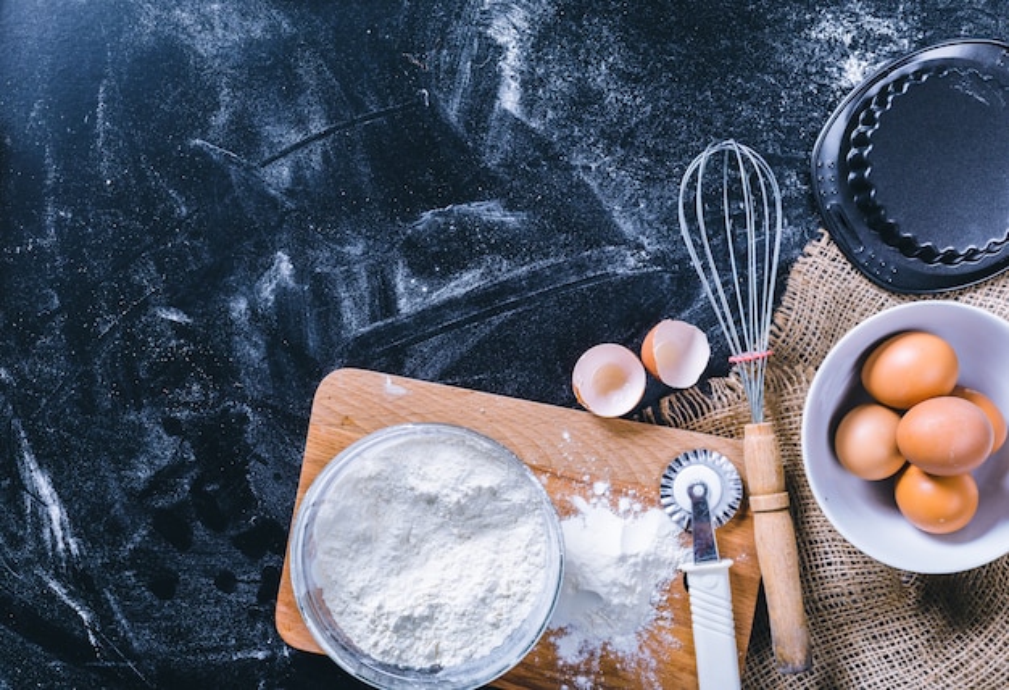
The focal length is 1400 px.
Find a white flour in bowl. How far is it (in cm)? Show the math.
Position in the image: (431, 552)
Endpoints: (324, 598), (540, 500)
Apparent size = √((540 - 324)² + (598 - 500)²) = 237 px
Real size ≈ 13.4 cm
Distance = focal length × real size / apparent size = 1400 × 13.4 / 237 = 79.2 cm
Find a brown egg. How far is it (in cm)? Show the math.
Position in the image: (909, 369)
Endpoints: (863, 381), (956, 358)
Apparent size = √((956 - 863)² + (381 - 358)²) = 96 px
Real size ≈ 5.4 cm
Distance = focal length × real size / apparent size = 1400 × 5.4 / 96 = 78.8 cm
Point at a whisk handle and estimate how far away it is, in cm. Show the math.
Position in the image: (776, 548)
Endpoints: (756, 423), (795, 671)
Apparent size = √((795 - 756)² + (671 - 423)²) = 251 px
Real size ≈ 14.6 cm
Distance = focal length × real size / apparent size = 1400 × 14.6 / 251 = 81.4 cm
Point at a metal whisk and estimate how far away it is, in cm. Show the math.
Position in the image: (747, 315)
Endpoints: (722, 145), (795, 668)
Apparent size = √((795 - 722)² + (668 - 145)²) = 528 px
Real size ≈ 33.6 cm
Distance = focal length × real size / apparent size = 1400 × 33.6 / 528 = 89.1 cm
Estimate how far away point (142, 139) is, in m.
0.911
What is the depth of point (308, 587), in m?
0.788
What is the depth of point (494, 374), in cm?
89.8
